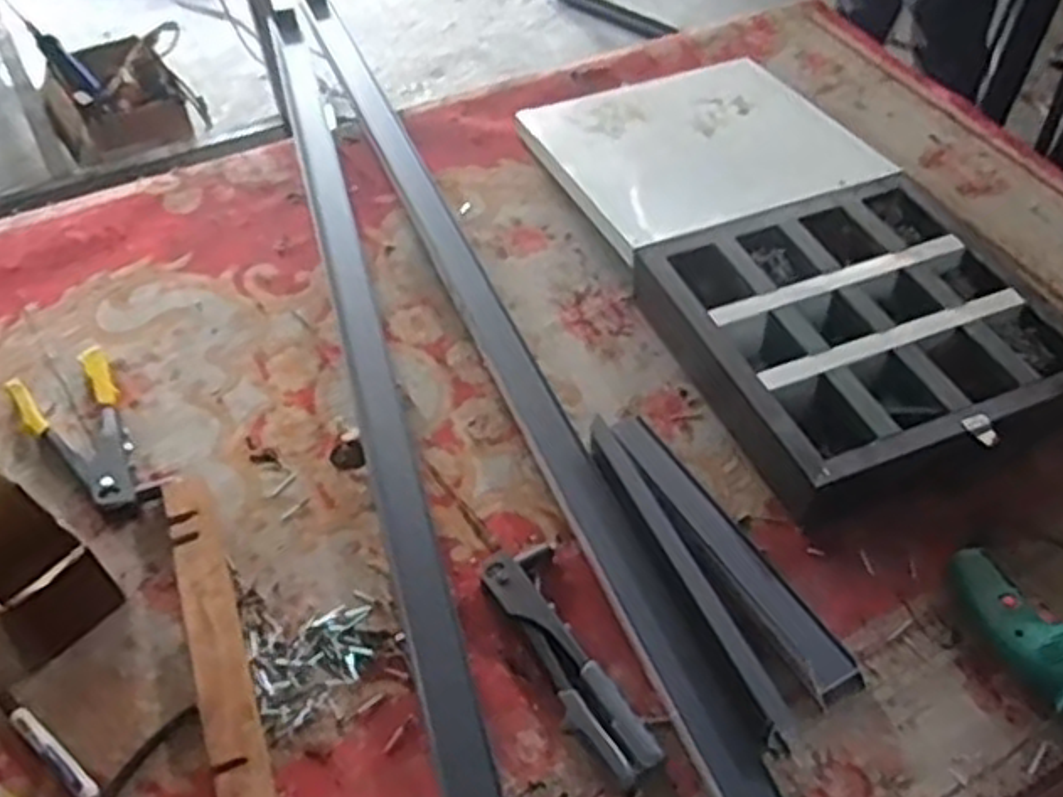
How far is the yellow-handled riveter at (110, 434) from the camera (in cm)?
103.0
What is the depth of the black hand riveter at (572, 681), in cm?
86.7
